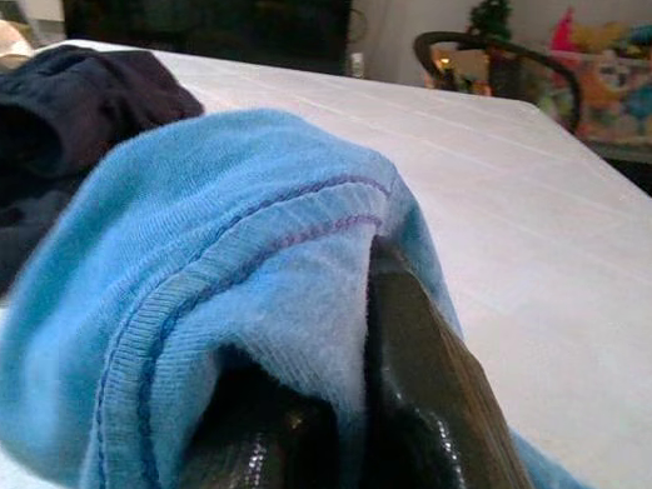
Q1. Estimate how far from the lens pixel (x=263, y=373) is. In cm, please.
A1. around 6.1 centimeters

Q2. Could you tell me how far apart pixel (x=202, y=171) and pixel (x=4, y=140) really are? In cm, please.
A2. around 25.4 centimeters

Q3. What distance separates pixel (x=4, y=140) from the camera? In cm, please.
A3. around 27.9 centimeters

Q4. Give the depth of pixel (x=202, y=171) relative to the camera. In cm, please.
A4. around 8.8 centimeters

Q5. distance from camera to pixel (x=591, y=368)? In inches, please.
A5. around 10.3 inches

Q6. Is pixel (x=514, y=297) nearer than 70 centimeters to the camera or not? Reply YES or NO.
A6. YES

